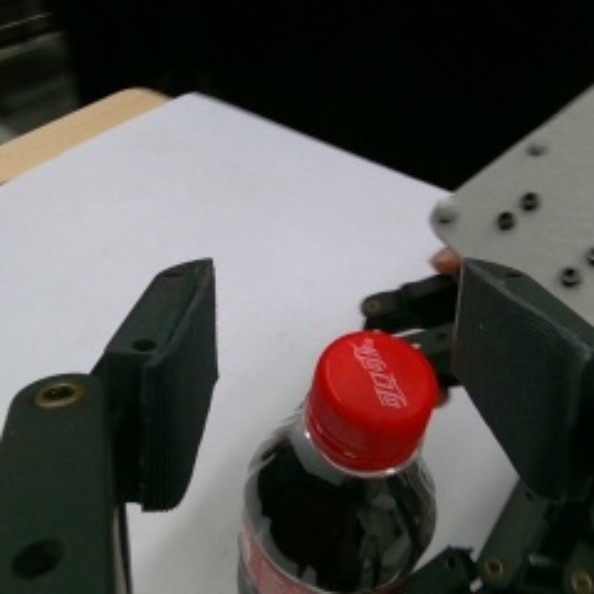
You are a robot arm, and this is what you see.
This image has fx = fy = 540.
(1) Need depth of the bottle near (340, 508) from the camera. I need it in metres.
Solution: It's roughly 0.148 metres from the lens.
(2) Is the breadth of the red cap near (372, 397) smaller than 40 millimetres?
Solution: Yes
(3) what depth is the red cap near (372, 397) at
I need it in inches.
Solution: Approximately 5.0 inches.
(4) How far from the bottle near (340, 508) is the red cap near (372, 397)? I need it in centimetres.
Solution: Close to 4.0 centimetres.
